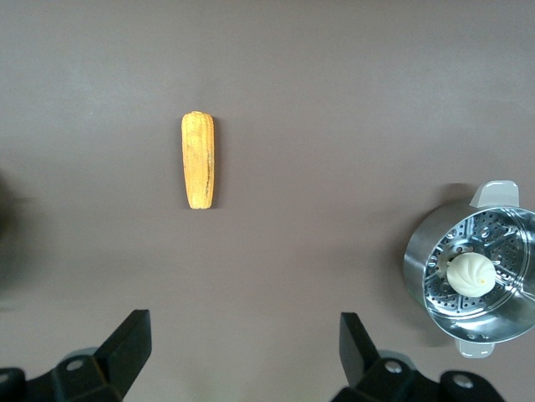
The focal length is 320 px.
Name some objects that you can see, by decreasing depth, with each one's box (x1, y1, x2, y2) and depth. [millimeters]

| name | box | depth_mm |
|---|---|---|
| metal steamer pot | [404, 181, 535, 358] | 566 |
| yellow corn cob | [181, 111, 214, 209] | 495 |

